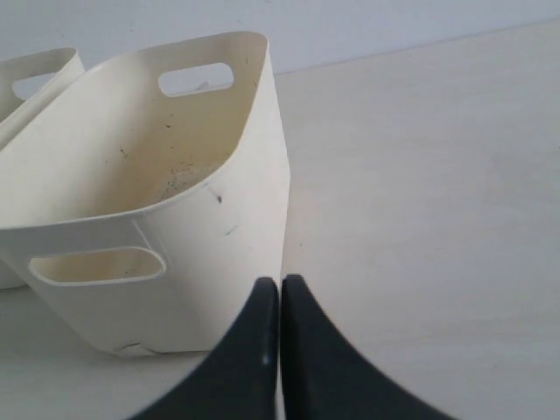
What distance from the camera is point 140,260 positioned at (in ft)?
1.277

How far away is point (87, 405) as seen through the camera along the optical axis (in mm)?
291

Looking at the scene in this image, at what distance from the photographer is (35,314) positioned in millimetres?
369

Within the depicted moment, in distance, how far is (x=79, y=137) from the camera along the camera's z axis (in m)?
0.372

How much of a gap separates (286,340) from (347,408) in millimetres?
34

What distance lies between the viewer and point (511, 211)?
0.342 metres

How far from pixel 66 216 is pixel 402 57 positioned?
18.68 inches

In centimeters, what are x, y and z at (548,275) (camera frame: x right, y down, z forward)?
(18.0, 5.6, 29.1)

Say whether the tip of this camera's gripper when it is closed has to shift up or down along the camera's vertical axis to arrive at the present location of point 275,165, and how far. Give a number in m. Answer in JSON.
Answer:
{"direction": "up", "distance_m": 0.052}

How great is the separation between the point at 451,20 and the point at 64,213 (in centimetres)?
53.4

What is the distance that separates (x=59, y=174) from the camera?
1.127ft

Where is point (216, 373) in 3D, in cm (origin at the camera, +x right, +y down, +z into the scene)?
(-1.0, 3.1, 7.3)

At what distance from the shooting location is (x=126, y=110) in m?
0.435

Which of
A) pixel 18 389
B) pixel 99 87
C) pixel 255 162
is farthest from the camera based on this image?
pixel 99 87

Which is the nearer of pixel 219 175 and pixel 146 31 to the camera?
pixel 219 175

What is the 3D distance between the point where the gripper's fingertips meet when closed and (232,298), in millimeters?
151

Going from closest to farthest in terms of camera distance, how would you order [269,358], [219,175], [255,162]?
[269,358] < [219,175] < [255,162]

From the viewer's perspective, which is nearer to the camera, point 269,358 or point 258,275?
point 269,358

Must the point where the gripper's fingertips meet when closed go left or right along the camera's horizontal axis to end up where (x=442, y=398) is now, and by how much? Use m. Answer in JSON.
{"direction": "right", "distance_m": 0.093}

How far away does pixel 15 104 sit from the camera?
1.737 ft

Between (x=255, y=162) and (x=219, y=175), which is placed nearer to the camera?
(x=219, y=175)

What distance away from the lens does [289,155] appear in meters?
0.473

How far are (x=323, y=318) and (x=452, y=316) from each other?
223 millimetres

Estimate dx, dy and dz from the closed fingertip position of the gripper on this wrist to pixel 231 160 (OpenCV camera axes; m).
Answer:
(-0.023, -0.048, 0.099)

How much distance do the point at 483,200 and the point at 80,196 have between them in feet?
1.098

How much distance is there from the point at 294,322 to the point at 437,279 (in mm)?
244

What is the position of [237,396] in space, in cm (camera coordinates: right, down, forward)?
(-0.6, 3.1, 6.6)
